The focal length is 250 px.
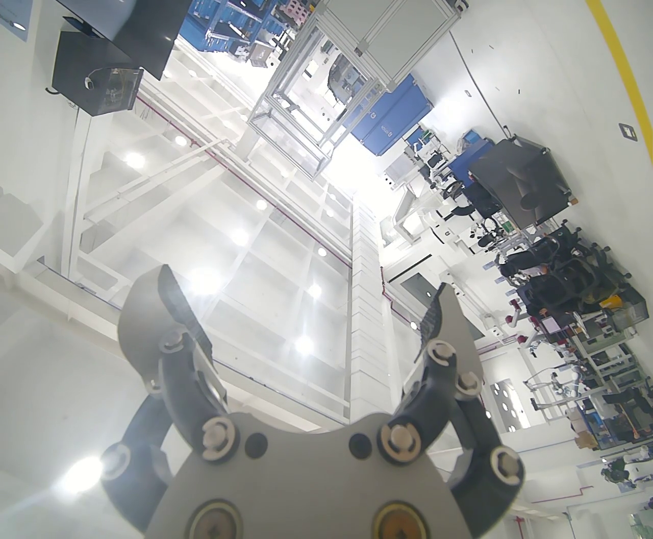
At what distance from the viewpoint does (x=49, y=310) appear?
2046 millimetres

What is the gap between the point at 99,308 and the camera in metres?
1.901

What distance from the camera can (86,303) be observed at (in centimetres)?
186.5

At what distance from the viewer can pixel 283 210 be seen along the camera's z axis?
15.926 ft

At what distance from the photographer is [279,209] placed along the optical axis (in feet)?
15.973
